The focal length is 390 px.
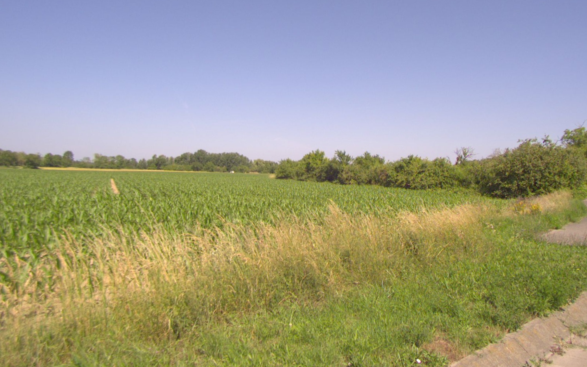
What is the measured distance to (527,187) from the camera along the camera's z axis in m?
41.1

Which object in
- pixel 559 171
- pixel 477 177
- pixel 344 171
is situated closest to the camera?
pixel 559 171

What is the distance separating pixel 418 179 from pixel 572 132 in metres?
24.9

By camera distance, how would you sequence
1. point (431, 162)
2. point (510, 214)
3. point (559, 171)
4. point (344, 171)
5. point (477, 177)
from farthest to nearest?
point (344, 171)
point (431, 162)
point (477, 177)
point (559, 171)
point (510, 214)

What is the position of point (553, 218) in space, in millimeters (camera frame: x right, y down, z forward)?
(9455, 1218, 13849)

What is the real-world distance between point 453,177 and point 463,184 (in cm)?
197

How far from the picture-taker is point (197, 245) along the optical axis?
10.0 metres

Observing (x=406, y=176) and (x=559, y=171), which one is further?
(x=406, y=176)

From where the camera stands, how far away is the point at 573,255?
6.44 meters

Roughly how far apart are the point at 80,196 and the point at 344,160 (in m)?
60.8

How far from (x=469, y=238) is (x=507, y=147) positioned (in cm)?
4397

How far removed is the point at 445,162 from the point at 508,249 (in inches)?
2022

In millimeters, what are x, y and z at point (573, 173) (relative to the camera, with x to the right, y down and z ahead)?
(28552, -1004, 38705)

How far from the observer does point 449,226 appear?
263 inches

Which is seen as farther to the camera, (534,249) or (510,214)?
(510,214)

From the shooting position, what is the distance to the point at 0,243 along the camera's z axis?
774 centimetres

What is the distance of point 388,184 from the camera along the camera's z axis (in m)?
62.5

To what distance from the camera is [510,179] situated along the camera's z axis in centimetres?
4332

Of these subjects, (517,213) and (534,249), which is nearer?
(534,249)

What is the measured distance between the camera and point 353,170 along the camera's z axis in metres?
73.7

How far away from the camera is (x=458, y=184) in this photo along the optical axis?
172 ft

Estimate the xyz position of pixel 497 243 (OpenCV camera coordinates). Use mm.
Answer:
(3918, 1114, 7349)

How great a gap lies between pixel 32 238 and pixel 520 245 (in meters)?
10.1
